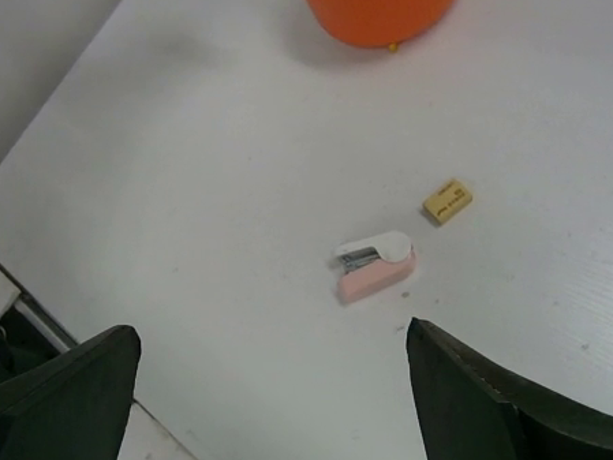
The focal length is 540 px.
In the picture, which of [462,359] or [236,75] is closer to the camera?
[462,359]

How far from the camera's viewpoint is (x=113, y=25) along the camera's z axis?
690mm

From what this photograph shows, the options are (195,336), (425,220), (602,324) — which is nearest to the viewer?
(602,324)

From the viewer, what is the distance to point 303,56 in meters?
0.56

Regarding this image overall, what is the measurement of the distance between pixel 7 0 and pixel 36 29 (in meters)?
0.04

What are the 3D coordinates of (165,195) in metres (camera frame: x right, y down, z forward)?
(-0.144, -0.034, 0.550)

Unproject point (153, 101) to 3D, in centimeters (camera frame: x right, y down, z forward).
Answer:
(-17.2, -14.3, 60.9)

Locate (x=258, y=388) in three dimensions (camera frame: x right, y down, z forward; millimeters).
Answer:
(-39, 130, 434)

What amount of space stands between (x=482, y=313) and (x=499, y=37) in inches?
9.73

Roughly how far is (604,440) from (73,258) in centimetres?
57.3

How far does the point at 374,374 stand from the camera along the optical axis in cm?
40.6

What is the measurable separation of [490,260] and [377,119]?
0.17 metres

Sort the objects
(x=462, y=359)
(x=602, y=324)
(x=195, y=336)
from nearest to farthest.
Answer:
(x=462, y=359) → (x=602, y=324) → (x=195, y=336)

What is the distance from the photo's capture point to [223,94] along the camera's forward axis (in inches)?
22.60

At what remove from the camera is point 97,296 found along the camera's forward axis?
0.53 metres

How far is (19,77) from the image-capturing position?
2.229ft

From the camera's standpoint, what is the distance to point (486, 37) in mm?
488

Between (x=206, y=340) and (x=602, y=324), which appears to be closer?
(x=602, y=324)

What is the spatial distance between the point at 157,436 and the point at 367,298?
0.21 m

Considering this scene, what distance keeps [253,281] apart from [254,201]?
8.0 cm

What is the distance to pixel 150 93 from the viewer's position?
61.7cm

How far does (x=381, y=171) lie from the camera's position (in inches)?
18.60
